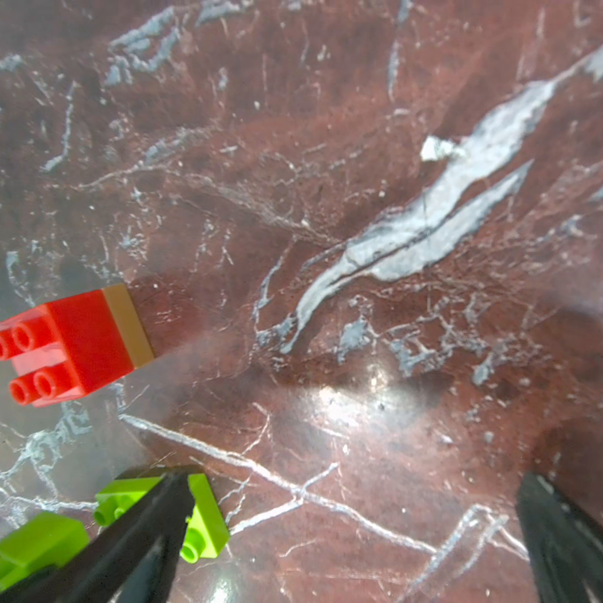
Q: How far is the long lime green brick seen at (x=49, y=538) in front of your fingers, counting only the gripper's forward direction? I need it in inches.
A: 0.6
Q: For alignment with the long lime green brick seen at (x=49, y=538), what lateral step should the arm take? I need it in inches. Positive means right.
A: -4.6
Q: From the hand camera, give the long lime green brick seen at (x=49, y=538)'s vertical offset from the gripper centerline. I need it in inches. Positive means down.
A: 1.9
